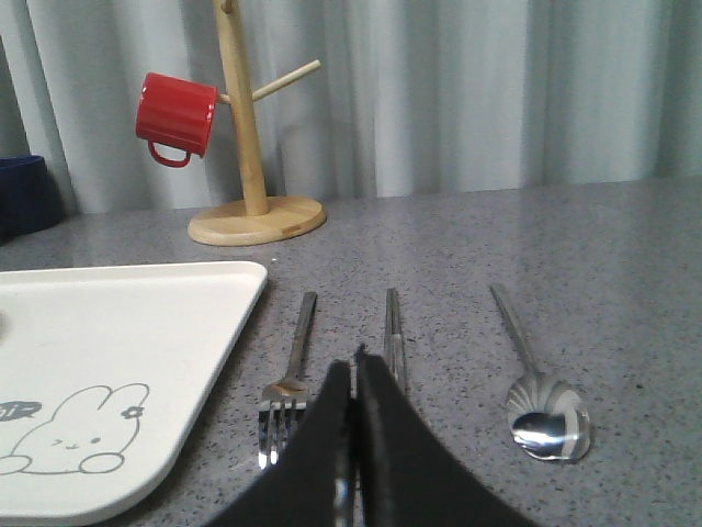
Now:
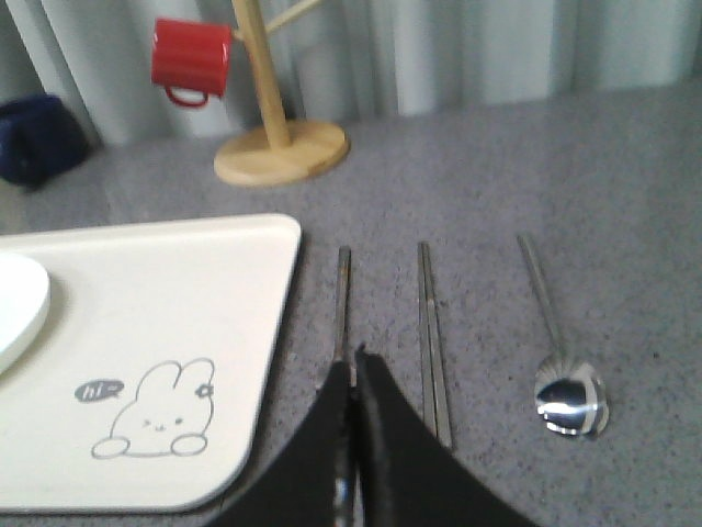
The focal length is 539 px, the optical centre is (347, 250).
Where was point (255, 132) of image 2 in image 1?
[234, 203]
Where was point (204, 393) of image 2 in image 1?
[132, 414]
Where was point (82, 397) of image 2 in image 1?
out of view
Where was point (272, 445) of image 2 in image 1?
[201, 466]
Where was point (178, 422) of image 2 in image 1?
[94, 441]
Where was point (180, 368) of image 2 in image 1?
[110, 391]
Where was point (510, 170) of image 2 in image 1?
[483, 238]
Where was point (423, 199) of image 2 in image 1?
[396, 257]
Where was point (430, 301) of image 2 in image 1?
[397, 335]
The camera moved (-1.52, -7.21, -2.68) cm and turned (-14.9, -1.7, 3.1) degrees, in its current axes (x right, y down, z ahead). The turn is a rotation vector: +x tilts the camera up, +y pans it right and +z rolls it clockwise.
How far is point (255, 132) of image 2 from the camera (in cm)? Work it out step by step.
In image 1: (234, 203)
Lens distortion: small
Without the rotation = (234, 203) rotated by (14.9, 1.7, -3.1) degrees = (238, 62)
Parallax in y = 62 - 132 = -70 px
Pixels from centre = 62 - 250 = -188 px
Depth = (focal length * move down - pixels from centre * move ahead) / parallax = (539 * (-7.21) - (-188) * (-2.68)) / (-70) = (-3886.19 - 503.84) / (-70) = -4390.03 / (-70) = 62.7 cm
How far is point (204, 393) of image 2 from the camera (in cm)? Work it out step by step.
In image 1: (132, 414)
Lens distortion: small
Without the rotation = (132, 414) rotated by (14.9, 1.7, -3.1) degrees = (164, 278)
Parallax in y = 278 - 393 = -115 px
Pixels from centre = 278 - 250 = 28 px
Depth = (focal length * move down - pixels from centre * move ahead) / parallax = (539 * (-7.21) - 28 * (-2.68)) / (-115) = (-3886.19 - (-75.04)) / (-115) = -3811.15 / (-115) = 33.1 cm
